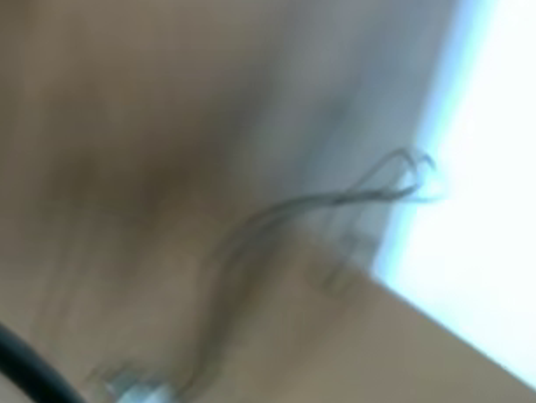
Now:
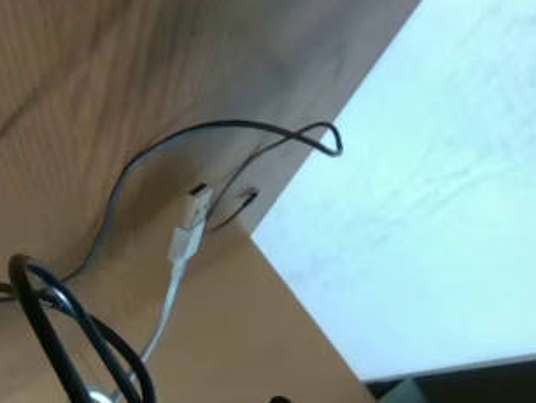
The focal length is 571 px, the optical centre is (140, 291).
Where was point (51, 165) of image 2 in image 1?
[139, 282]
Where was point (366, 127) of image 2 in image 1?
[472, 139]
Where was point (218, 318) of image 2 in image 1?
[372, 377]
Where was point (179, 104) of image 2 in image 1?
[251, 186]
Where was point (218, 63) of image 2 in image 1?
[278, 136]
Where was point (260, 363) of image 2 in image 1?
out of view
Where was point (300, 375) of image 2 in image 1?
out of view
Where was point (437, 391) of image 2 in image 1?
out of view
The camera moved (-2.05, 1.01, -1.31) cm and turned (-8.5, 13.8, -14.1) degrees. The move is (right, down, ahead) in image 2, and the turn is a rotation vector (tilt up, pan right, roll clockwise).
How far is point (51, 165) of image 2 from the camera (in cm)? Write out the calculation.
In image 1: (139, 282)
Lens distortion: small
With the camera's turn undone = (139, 282) rotated by (8.5, -13.8, 14.1) degrees = (12, 178)
Parallax in x = 12 - 51 = -39 px
Pixels from centre = 12 - 140 = -128 px
Depth = (focal length * move right - pixels from centre * move ahead) / parallax = (571 * (-2.05) - (-128) * (-1.31)) / (-39) = (-1170.55 - 167.68) / (-39) = -1338.23 / (-39) = 34.3 cm
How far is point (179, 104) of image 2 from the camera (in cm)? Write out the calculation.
In image 1: (251, 186)
Lens distortion: small
With the camera's turn undone = (251, 186) rotated by (8.5, -13.8, 14.1) degrees = (148, 113)
Parallax in x = 148 - 179 = -31 px
Pixels from centre = 148 - 140 = 8 px
Depth = (focal length * move right - pixels from centre * move ahead) / parallax = (571 * (-2.05) - 8 * (-1.31)) / (-31) = (-1170.55 - (-10.48)) / (-31) = -1160.07 / (-31) = 37.4 cm
